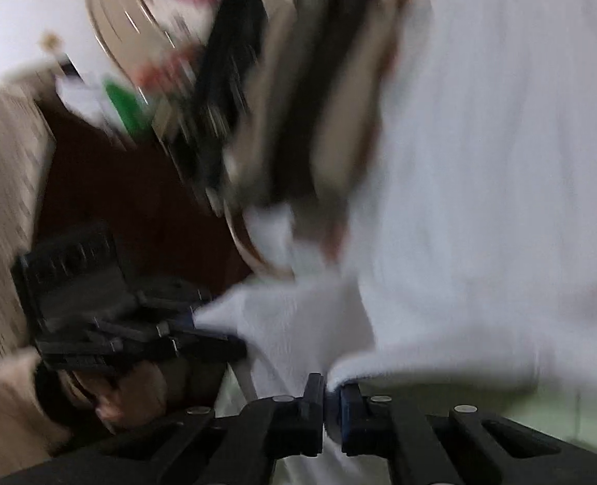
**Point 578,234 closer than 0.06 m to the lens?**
no

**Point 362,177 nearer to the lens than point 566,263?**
no

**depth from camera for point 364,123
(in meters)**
0.280 m

